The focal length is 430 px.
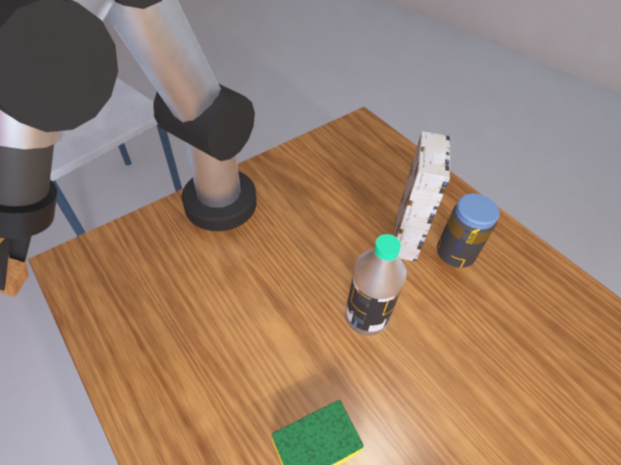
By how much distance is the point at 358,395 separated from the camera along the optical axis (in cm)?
58.3

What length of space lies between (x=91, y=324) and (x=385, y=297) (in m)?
0.424

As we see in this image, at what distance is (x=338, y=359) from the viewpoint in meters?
0.613

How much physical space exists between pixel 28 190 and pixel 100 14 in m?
0.170

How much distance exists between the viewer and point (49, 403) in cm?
126.0

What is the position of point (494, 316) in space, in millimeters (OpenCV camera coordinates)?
(283, 129, 666)

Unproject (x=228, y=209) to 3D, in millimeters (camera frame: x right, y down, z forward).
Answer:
(-139, -38, 732)

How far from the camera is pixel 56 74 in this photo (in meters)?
0.320

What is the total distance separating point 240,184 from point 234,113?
18.9 centimetres

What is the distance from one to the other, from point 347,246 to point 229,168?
235 millimetres

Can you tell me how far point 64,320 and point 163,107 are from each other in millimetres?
340

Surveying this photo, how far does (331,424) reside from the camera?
1.733 ft

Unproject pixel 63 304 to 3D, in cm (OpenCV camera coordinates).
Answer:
(-37.0, 10.8, 64.8)

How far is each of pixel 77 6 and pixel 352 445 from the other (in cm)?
51.1

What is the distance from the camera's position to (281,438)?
51.6cm

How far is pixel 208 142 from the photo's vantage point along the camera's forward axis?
583 millimetres

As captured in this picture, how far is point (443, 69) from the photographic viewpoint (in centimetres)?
247.9

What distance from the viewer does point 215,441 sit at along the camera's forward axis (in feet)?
1.770
